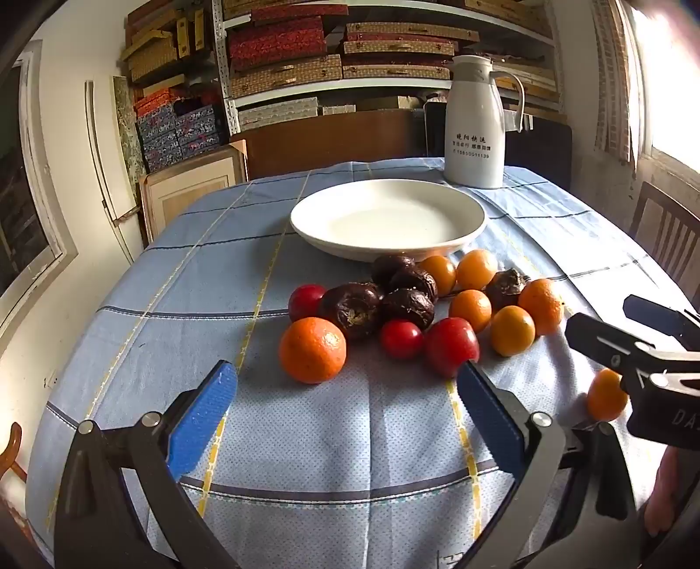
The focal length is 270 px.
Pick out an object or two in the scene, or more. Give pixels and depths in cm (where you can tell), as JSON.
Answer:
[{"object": "wooden chair", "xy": [670, 237]}, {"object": "white thermos jug", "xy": [475, 123], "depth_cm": 42.1}, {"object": "white plate", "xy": [302, 219]}]

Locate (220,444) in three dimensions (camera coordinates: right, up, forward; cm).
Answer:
(-8.4, -10.4, 14.3)

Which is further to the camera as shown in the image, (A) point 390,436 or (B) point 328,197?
(B) point 328,197

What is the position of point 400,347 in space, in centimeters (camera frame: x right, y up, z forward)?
(3.7, -4.1, 18.0)

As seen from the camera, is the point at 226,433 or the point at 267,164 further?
the point at 267,164

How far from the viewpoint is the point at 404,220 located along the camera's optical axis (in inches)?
14.48

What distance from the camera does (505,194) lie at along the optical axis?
0.46 metres

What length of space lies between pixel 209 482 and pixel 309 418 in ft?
0.27

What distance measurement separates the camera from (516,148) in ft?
3.54

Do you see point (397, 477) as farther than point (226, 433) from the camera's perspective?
No

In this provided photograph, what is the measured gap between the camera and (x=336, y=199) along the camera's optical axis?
16.51 inches

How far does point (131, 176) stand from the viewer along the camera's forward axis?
3.389 feet

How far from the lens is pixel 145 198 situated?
1097mm

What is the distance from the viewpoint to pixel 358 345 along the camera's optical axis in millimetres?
207

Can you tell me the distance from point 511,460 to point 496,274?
0.20m

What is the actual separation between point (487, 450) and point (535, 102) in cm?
173.5

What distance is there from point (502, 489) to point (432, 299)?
15.3 centimetres

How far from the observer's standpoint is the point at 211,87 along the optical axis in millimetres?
1052
